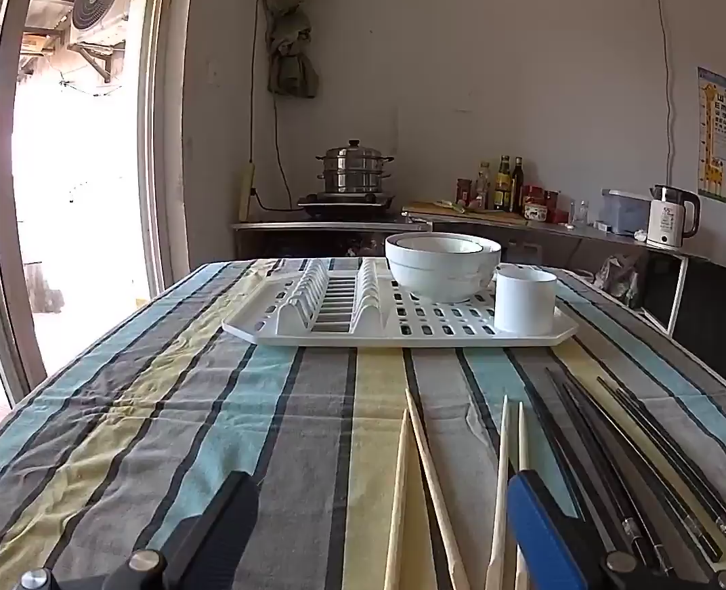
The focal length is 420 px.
Q1. How far back from the lens is the point at <338, 197>? Give it in cm. Roughly is fine. Say it as you would aloud.
A1. one hundred fifty-three centimetres

Q2. Measure how far the point at <128, 124> and the point at <364, 139> are from each other. Give it in cm. Roughly is fine. Say it as you would aloud.
A2. one hundred four centimetres

Q3. Depth to the point at <447, 279>, please. Give it in cm. Roughly is fine. Say it as you would aloud.
A3. fifty centimetres

Q4. I want to know how far the point at <364, 139> is from the camera. Give it in cm. Roughly is fine. Say it as you would aloud.
A4. one hundred eighty-five centimetres

Q5. Need the camera-distance difference: the point at <651, 217> minus the point at <615, 538>. Give it in cm. Roughly is fine. Say it as you would aloud.
A5. one hundred twelve centimetres

Q6. Tell me the distance from the viewpoint to the point at <384, 32>. Give it in cm. Roughly is fine. Say it as you would aloud.
A6. one hundred sixty-nine centimetres

Q7. Estimate the camera's range to the point at <128, 124>. Give it in cm. Roughly is fine. Say it as you would aloud.
A7. one hundred nineteen centimetres

